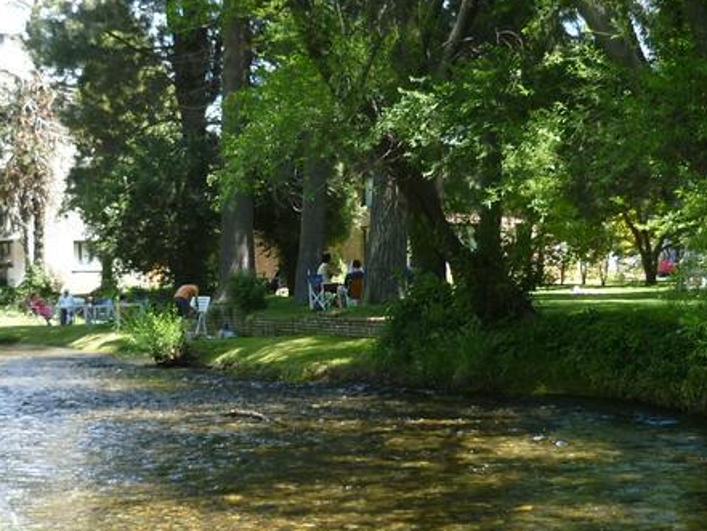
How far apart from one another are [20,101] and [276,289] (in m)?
12.3

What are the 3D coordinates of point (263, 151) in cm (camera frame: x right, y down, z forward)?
(-171, -216, 2227)

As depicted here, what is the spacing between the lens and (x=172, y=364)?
94.1 feet

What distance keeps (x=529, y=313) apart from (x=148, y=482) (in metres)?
11.7

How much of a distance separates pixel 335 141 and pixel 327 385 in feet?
16.7

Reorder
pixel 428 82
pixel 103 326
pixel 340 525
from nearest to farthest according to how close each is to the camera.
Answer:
pixel 340 525
pixel 428 82
pixel 103 326

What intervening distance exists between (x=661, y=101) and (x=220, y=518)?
912 centimetres

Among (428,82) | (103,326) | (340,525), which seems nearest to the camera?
(340,525)

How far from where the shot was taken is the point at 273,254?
47.5 metres

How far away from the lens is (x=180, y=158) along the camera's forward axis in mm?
38509

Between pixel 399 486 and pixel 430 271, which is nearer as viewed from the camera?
pixel 399 486

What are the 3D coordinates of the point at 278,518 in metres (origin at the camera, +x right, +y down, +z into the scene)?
(-0.70, 2.36, 10.87)

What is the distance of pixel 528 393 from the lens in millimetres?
20794

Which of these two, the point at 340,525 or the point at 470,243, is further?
the point at 470,243

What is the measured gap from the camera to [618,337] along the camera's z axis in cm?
2014

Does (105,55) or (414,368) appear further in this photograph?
(105,55)

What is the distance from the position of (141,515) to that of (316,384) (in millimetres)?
13128

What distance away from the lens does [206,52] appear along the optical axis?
40.9 m

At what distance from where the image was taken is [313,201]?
3562 centimetres

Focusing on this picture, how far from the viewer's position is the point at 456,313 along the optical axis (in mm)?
23087

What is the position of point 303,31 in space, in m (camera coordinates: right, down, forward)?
(-0.91, -4.26, 21.44)

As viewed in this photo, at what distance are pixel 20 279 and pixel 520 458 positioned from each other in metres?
38.0

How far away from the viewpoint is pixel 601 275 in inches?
2215
